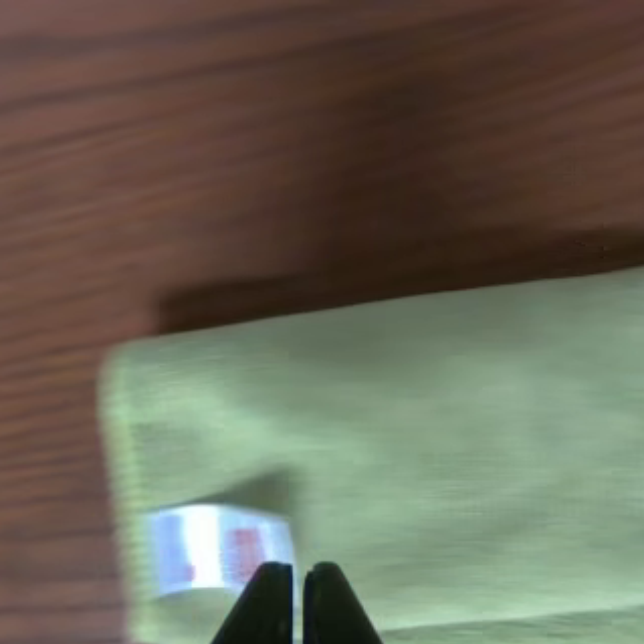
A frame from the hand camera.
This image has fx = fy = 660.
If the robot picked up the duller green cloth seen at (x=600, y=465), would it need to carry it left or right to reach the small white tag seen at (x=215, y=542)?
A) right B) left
B
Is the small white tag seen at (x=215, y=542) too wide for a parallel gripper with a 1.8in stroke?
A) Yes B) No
B
